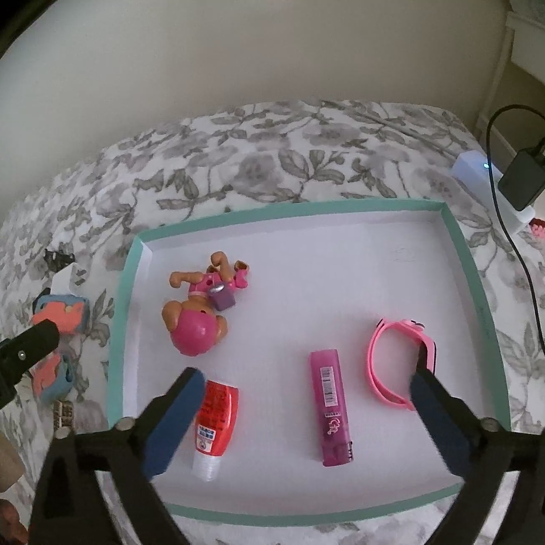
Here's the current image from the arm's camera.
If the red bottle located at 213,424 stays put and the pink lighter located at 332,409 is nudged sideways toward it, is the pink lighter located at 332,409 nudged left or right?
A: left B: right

A

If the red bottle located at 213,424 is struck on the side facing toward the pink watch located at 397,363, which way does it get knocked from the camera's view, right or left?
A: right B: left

B

